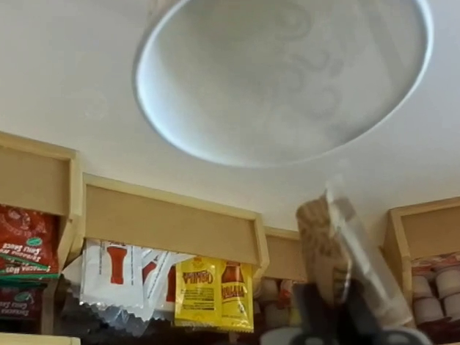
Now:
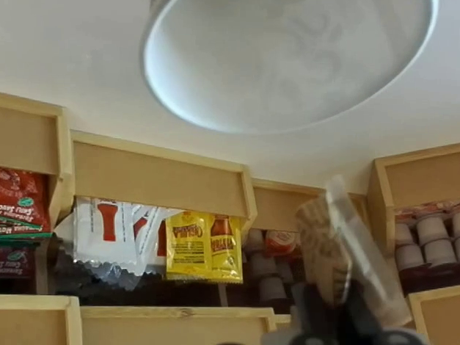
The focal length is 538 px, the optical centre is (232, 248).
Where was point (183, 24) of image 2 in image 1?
[180, 52]
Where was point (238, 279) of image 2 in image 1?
[249, 328]
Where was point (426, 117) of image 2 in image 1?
[441, 166]
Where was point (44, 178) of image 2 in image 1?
[54, 219]
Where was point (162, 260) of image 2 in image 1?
[171, 306]
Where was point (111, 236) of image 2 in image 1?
[118, 279]
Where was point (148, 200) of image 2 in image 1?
[158, 243]
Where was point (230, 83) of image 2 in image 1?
[230, 116]
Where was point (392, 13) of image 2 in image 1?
[391, 44]
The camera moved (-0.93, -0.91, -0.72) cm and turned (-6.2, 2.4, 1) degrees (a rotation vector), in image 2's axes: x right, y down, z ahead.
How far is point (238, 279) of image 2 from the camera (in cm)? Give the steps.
In image 1: (249, 328)
Lens distortion: small
Corrected for the turn = (249, 328) rotated by (6.2, -2.4, -1) degrees = (227, 269)
Shift in x = 227 - 238 = -11 px
Pixels from centre = 227 - 232 = -5 px
Depth = (focal length * move right - pixels from centre * move ahead) / shift = (538 * (-0.93) - (-5) * (-0.72)) / (-11) = (-500.34 - 3.6) / (-11) = -503.94 / (-11) = 45.8 cm
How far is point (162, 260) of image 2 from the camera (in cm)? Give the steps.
In image 1: (171, 306)
Lens distortion: small
Corrected for the turn = (171, 306) rotated by (6.2, -2.4, -1) degrees = (149, 249)
Shift in x = 149 - 162 = -13 px
Pixels from centre = 149 - 232 = -83 px
Depth = (focal length * move right - pixels from centre * move ahead) / shift = (538 * (-0.93) - (-83) * (-0.72)) / (-13) = (-500.34 - 59.76) / (-13) = -560.1 / (-13) = 43.1 cm
